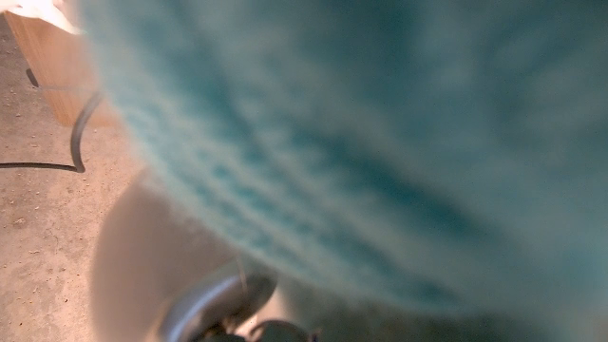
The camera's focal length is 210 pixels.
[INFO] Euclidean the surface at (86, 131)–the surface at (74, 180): 0.16 m
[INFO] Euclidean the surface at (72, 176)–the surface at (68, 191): 0.05 m
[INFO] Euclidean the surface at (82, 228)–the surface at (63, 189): 0.14 m
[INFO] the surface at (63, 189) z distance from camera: 0.71 m
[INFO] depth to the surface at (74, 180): 0.72 m
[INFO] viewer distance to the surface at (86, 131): 0.76 m
